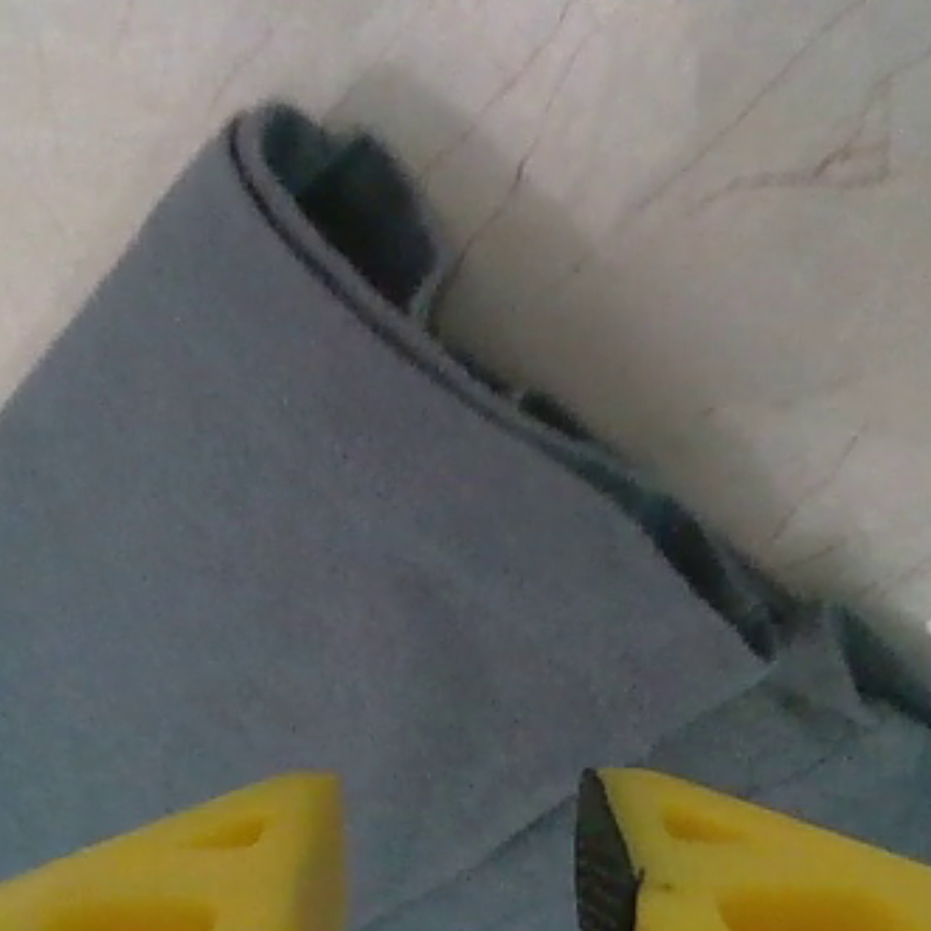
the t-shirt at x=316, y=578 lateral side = Left
